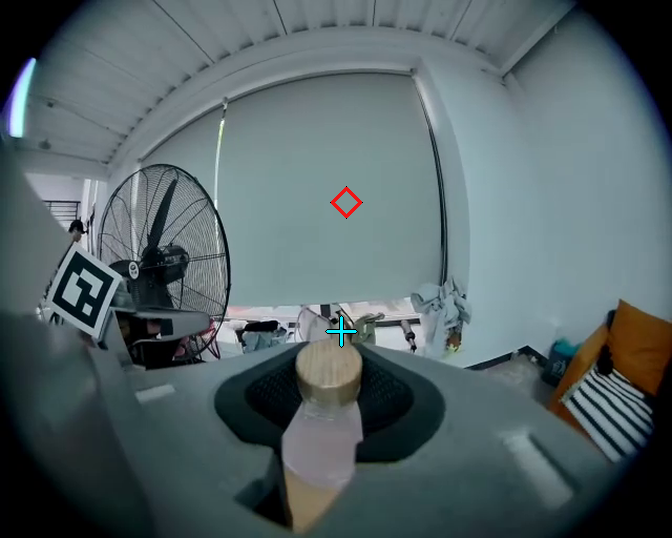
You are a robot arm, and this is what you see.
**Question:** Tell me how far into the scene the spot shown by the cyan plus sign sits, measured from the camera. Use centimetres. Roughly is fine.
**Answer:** 88 cm

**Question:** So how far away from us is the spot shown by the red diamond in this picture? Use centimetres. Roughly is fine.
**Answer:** 101 cm

